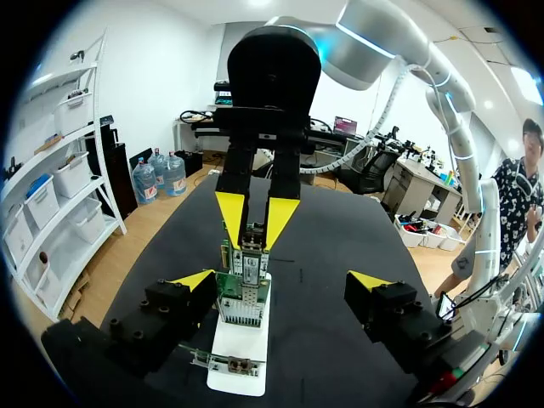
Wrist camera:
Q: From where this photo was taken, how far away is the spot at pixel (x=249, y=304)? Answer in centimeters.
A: about 17.5 cm
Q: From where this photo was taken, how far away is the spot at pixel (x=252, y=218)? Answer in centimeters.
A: about 46.6 cm
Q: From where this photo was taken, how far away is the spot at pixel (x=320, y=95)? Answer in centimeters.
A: about 247.6 cm
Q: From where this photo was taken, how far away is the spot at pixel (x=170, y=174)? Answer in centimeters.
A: about 165.2 cm
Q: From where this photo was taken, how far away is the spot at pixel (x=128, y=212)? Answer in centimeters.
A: about 136.4 cm
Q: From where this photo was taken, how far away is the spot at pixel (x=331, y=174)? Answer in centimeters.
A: about 299.9 cm
